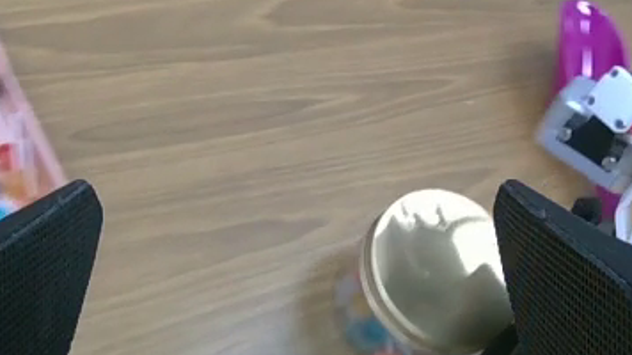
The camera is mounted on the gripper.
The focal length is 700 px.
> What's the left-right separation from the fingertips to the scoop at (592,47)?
Should be 20.1 centimeters right.
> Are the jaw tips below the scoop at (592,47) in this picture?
Yes.
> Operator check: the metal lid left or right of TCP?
Right, that's it.
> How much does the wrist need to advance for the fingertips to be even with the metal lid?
Looks like 8.3 centimeters.
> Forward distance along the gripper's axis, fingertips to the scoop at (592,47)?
27.4 centimeters along the approach axis.
